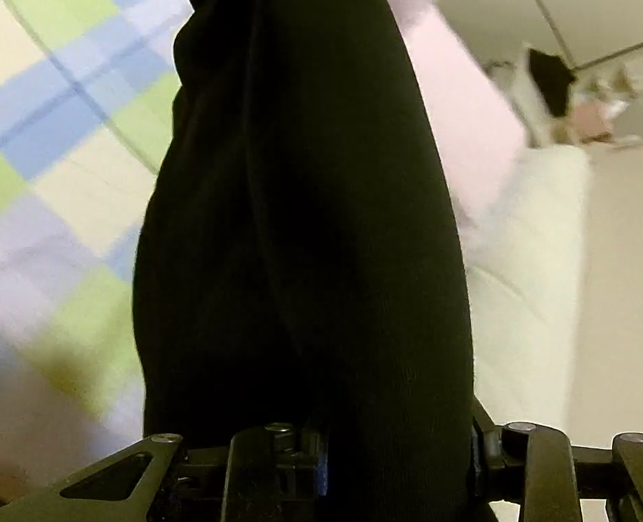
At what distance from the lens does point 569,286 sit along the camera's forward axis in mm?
1033

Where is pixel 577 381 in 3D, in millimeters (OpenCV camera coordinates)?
(539, 257, 985)

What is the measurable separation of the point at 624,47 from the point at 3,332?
204.7cm

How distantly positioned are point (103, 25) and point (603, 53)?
1716mm

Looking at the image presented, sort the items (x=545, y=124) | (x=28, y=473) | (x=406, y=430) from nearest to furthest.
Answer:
(x=406, y=430) < (x=28, y=473) < (x=545, y=124)

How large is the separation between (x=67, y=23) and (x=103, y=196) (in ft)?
1.063

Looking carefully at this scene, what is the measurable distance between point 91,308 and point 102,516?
66.0 centimetres

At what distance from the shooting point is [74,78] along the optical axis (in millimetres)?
731

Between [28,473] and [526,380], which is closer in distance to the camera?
[28,473]

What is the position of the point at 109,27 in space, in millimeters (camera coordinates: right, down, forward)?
(-385, -409, 799)

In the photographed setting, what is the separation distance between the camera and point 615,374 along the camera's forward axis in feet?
3.086

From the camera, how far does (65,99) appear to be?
71.3 centimetres

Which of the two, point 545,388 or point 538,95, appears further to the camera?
point 538,95

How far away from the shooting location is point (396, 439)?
0.350 feet

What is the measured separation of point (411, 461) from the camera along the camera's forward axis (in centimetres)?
10.5

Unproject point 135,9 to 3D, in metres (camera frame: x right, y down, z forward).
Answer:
(-0.358, -0.464, 0.842)

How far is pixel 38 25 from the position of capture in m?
0.698

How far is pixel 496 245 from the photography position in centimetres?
110.1

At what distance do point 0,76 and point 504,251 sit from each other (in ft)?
3.460

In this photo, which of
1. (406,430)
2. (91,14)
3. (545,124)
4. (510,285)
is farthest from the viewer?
(545,124)

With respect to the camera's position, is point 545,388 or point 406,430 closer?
point 406,430

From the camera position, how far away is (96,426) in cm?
61.1

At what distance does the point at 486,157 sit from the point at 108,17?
2.627 ft
